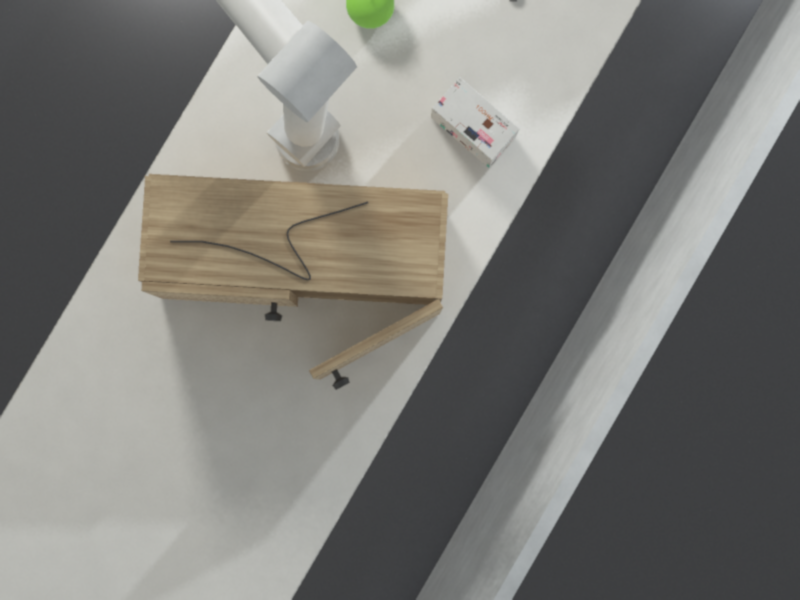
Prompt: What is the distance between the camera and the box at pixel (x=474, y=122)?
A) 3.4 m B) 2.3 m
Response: B

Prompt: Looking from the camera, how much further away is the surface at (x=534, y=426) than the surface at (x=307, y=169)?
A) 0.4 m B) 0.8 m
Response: A

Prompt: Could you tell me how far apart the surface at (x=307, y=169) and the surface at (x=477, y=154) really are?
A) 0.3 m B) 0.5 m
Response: A

